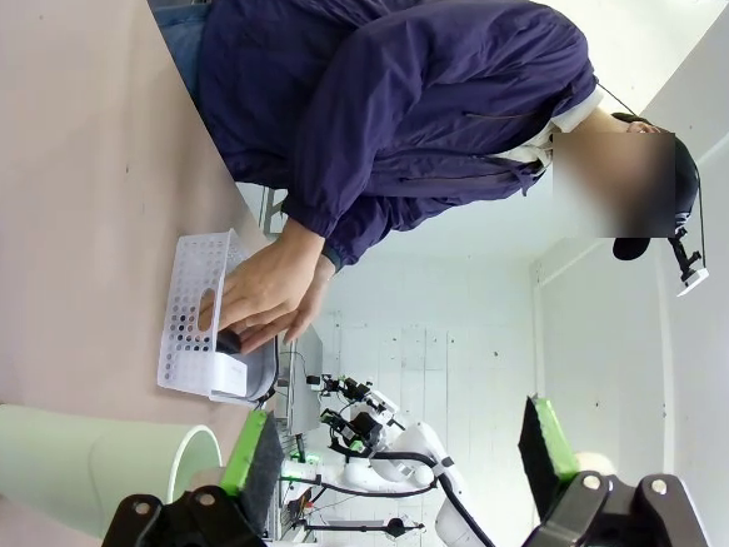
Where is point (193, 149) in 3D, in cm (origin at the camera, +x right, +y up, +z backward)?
(-24.7, 18.0, -60.5)

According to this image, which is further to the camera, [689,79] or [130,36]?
[689,79]

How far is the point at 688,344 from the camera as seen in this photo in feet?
6.254

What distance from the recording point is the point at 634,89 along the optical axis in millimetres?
2219

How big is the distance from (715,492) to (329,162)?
7.314ft

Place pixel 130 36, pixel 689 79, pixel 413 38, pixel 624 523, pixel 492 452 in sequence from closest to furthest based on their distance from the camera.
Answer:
1. pixel 624 523
2. pixel 130 36
3. pixel 413 38
4. pixel 689 79
5. pixel 492 452

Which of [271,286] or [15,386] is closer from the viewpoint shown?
[15,386]

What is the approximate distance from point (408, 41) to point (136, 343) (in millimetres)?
483

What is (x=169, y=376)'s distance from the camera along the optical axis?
0.502 meters

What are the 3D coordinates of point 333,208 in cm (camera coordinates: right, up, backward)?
(-3.9, 8.0, -55.0)

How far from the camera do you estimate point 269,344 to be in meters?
0.686

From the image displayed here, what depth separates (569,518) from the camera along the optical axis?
7.8cm

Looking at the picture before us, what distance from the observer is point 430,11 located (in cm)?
52.8

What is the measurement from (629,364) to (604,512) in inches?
112.19

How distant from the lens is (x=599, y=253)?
2.943 meters

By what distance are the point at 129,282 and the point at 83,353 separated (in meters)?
0.109

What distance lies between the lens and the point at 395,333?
3757 millimetres

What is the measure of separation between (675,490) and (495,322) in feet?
12.683

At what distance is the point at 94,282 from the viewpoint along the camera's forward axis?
0.373 metres

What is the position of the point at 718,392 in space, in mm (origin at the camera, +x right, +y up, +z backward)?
(1673, -544, -1619)

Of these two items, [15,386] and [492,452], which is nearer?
[15,386]

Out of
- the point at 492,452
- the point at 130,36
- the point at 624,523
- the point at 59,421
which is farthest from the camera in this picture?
the point at 492,452

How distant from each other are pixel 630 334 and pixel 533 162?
2.235 m
